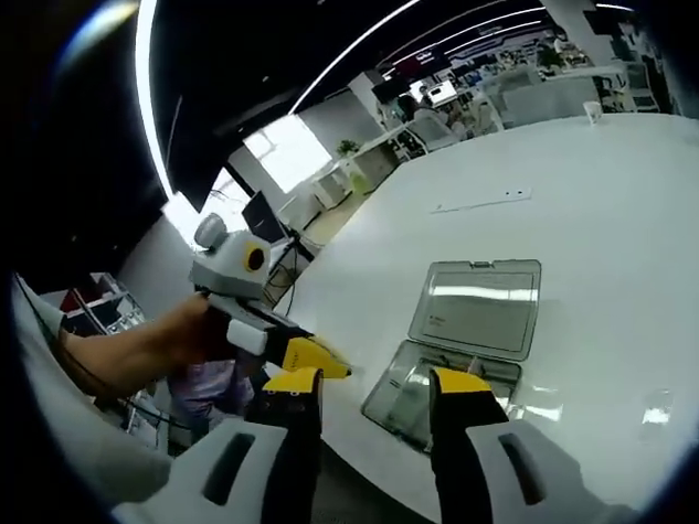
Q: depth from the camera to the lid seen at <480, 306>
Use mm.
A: 249 millimeters
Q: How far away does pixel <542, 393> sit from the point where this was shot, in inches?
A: 6.0 inches
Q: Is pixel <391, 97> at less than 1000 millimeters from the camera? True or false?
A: false
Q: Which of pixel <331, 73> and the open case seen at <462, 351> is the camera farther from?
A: pixel <331, 73>
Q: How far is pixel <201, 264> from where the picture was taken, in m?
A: 0.185 meters
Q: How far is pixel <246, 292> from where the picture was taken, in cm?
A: 21.7 centimeters
